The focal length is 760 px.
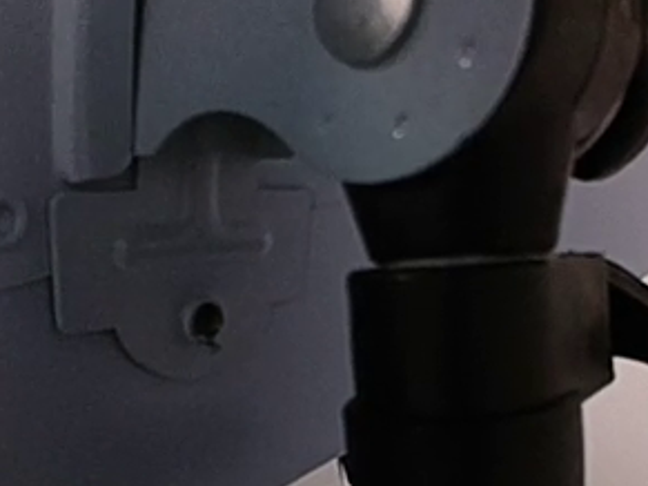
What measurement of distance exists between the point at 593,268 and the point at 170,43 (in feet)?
0.169

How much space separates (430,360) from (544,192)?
0.017 meters

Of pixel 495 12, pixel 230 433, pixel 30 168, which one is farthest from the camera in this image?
pixel 230 433

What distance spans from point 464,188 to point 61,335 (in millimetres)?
55

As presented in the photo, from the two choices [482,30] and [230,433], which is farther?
[230,433]

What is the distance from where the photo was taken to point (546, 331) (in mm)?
62

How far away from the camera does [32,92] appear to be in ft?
0.275

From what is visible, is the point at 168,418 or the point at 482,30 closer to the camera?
the point at 482,30

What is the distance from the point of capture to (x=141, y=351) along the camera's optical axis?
9.5 centimetres

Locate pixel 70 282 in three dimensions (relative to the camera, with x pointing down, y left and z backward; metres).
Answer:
(0.004, 0.031, -0.088)

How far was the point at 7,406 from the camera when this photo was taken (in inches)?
3.36

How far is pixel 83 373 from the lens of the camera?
92 mm

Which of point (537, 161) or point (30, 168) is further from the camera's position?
point (30, 168)

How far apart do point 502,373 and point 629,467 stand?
29.85 inches

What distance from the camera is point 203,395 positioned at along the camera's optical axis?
10.3 cm

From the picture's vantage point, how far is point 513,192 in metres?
0.060

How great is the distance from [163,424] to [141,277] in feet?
0.067

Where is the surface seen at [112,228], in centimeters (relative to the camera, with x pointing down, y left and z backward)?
(-0.2, 2.6, -9.1)

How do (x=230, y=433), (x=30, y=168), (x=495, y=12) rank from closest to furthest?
(x=495, y=12) → (x=30, y=168) → (x=230, y=433)

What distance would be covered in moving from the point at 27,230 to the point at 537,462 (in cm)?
6.2

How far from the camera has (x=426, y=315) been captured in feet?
0.204

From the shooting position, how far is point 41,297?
8.7cm

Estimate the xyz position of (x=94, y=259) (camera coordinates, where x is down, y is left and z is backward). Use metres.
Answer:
(0.002, 0.028, -0.090)
